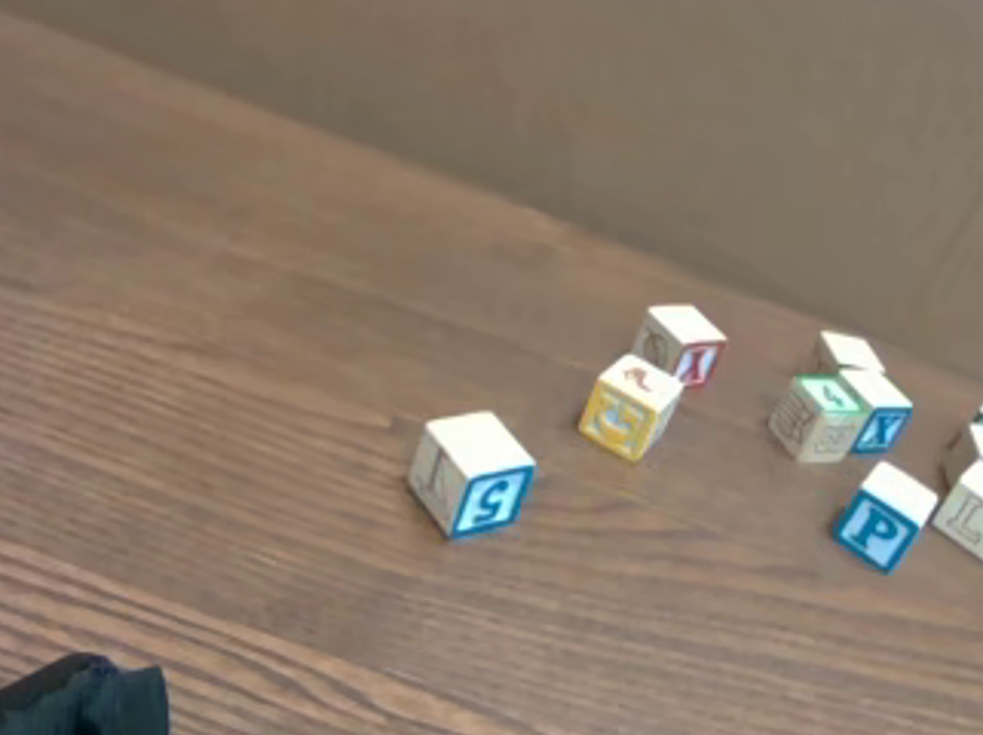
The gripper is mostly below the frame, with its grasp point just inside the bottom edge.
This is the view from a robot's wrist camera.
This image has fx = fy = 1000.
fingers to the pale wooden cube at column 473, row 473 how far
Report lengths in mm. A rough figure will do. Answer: My estimate: 250 millimeters.
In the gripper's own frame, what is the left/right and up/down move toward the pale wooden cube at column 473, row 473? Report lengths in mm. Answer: Move the gripper 50 millimeters left and 111 millimeters down.
